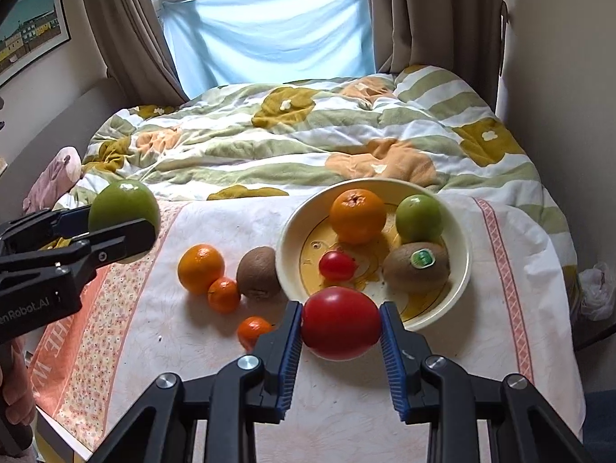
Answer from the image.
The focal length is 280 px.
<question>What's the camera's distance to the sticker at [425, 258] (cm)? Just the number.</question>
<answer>24.2</answer>
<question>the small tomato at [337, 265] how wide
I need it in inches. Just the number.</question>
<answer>1.4</answer>
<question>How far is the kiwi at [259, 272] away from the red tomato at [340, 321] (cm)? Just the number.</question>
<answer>17.6</answer>
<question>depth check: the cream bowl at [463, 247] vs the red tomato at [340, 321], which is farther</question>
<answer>cream bowl</answer>
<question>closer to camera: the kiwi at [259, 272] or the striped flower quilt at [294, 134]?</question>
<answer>kiwi</answer>
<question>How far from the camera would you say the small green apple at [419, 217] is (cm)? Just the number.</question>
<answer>26.7</answer>
